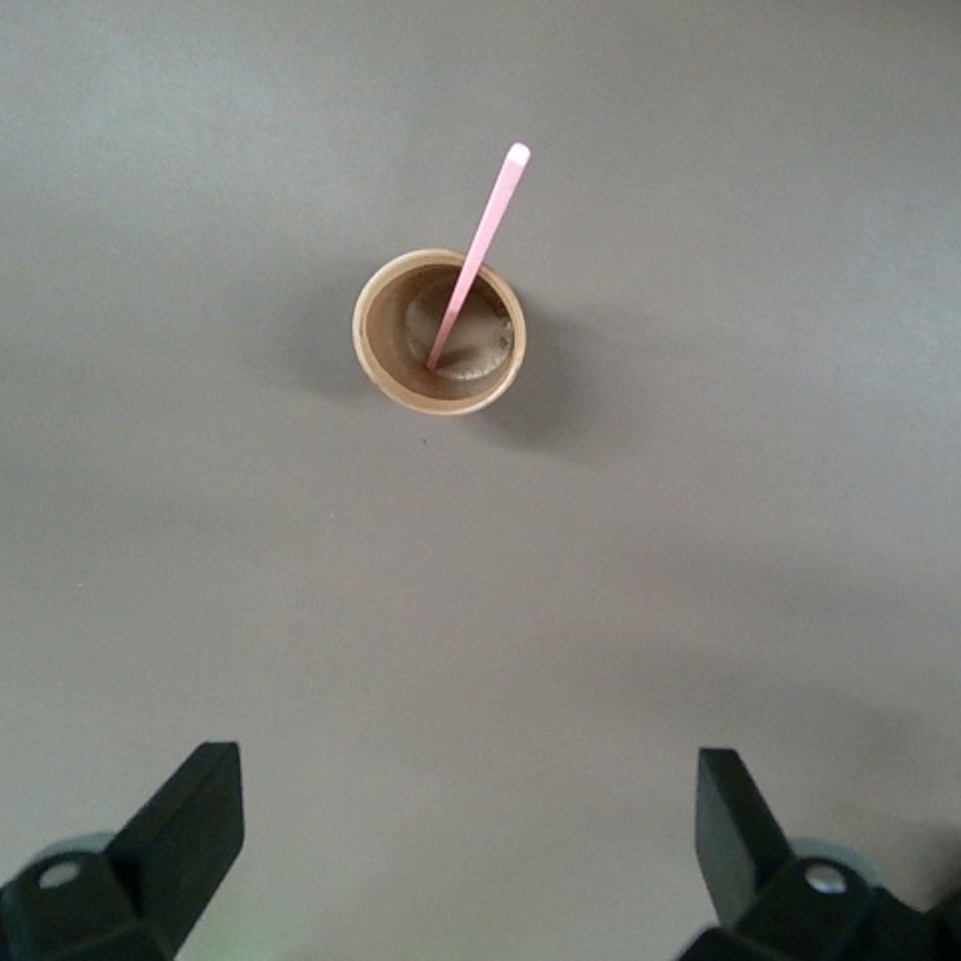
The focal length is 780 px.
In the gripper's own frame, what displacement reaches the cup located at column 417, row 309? 0.054m to the left, 0.130m up, 0.331m forward
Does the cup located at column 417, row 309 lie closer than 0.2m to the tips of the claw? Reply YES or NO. NO
